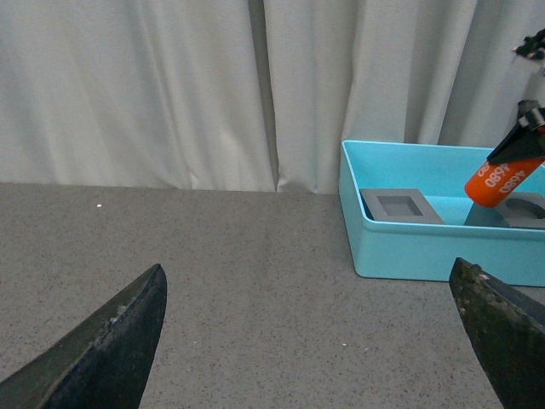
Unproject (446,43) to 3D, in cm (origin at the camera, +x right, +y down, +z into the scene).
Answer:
(26.3, -25.0, 50.6)

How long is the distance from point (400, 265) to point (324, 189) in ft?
0.814

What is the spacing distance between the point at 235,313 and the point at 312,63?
0.383 m

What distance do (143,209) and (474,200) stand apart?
0.520 m

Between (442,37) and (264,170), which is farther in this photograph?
(264,170)

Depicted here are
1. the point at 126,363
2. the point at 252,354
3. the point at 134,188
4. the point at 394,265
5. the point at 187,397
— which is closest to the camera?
the point at 126,363

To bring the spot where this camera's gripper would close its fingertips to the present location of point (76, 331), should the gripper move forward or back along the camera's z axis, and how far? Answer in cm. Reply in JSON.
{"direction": "back", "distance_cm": 3.1}

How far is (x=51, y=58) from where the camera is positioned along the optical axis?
537mm

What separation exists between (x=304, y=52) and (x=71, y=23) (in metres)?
0.352

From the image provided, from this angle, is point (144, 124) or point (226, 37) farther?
point (144, 124)

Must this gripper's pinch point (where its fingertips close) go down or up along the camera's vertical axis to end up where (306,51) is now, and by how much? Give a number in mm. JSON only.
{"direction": "up", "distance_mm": 255}

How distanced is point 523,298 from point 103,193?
2.203 feet

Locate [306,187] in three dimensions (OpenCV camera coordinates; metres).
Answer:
(0.066, -0.043, 0.643)

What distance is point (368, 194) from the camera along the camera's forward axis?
494 mm

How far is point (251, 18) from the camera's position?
19.81 inches

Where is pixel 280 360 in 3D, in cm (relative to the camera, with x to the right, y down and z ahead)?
(0.9, 16.2, 36.4)

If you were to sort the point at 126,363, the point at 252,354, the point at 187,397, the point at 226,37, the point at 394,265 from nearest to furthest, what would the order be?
the point at 126,363 → the point at 187,397 → the point at 252,354 → the point at 394,265 → the point at 226,37

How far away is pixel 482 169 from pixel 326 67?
0.275m

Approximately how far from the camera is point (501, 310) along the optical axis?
0.261 feet

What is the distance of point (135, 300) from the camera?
3.15 inches

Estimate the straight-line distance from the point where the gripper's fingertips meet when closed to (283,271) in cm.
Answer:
38.1

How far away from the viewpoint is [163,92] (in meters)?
0.564

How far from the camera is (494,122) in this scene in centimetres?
59.4

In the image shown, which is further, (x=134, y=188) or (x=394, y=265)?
(x=134, y=188)

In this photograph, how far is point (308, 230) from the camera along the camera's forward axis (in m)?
0.557

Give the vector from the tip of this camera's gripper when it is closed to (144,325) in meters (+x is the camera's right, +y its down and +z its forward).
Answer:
(-0.042, 0.010, -0.018)

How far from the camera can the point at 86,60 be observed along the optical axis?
53.2 cm
